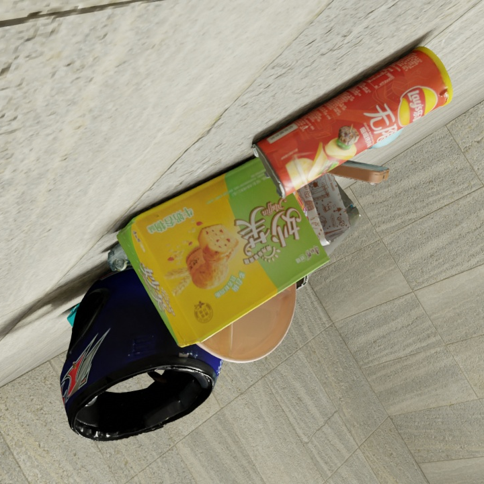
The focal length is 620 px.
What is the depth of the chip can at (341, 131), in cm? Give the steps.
Edge pixels: (266, 171), (445, 68)
Physical span parallel to the image plane ≈ 22.7 cm
Apparent span = √((445 - 266)² + (171 - 68)²) = 207 px
Distance = focal length × physical span / apparent span = 620 × 22.7 / 207 = 68.0 cm
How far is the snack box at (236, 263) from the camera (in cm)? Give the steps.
Edge pixels: (146, 291), (299, 203)
Physical span parallel to the image plane ≈ 21.2 cm
Apparent span = √((299 - 146)² + (291 - 203)²) = 177 px
Distance = focal length × physical span / apparent span = 620 × 21.2 / 177 = 74.3 cm
